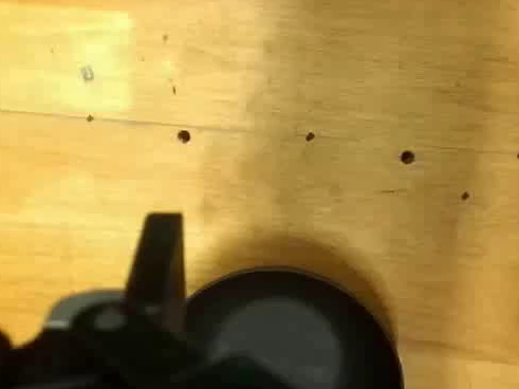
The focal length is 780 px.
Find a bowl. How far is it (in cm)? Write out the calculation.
Position in the image: (307, 343)
Edges: (201, 288), (402, 377)
Span in pixels = √((402 − 201)² + (377 − 288)²) = 220 px
True span ≈ 15.2 cm
Distance = focal length × true span / span in pixels = 780 × 15.2 / 220 = 53.9 cm
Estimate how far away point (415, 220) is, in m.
0.549
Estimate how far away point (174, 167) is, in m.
0.562
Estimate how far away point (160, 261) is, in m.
0.136
